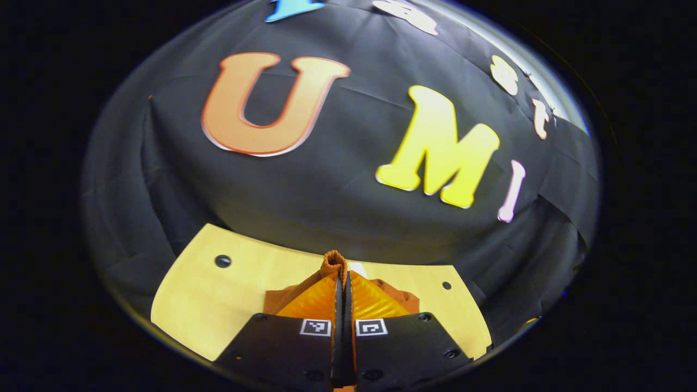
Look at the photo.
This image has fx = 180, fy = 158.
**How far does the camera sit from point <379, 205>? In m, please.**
0.440 m

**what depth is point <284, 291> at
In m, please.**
0.378 m

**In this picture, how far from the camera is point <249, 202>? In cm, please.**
41.3 cm

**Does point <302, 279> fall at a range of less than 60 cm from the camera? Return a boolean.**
true

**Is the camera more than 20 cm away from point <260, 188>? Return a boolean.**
true

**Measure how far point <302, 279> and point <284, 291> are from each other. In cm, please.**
8.2 cm

